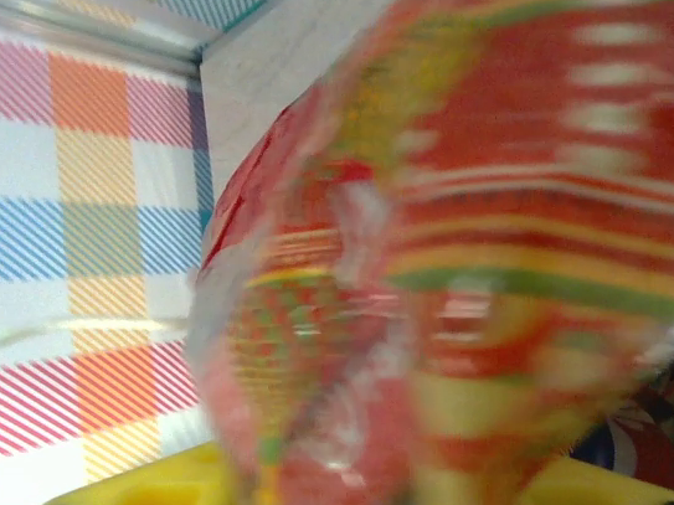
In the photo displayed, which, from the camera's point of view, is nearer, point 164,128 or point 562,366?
point 562,366

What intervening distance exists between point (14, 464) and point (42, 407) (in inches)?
2.26

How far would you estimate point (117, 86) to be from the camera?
63.4 cm

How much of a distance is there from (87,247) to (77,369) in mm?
139

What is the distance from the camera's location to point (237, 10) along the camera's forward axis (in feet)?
1.981

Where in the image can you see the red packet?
[497, 218]

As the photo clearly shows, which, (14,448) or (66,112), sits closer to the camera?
(14,448)

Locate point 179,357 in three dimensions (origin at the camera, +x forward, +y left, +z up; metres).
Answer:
(0.634, 0.204, -0.137)

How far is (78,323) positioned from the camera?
0.554 m

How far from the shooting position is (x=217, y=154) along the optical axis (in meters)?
0.630

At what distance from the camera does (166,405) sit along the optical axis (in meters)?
0.612

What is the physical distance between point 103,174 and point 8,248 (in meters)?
0.139

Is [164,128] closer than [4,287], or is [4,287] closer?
[4,287]

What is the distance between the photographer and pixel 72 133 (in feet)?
1.918

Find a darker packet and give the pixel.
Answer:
(659, 448)

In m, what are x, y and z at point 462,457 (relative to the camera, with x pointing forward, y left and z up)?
(0.058, -0.015, -0.025)

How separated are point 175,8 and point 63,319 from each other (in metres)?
0.382

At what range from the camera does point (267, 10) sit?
56.5cm

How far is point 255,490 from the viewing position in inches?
2.63
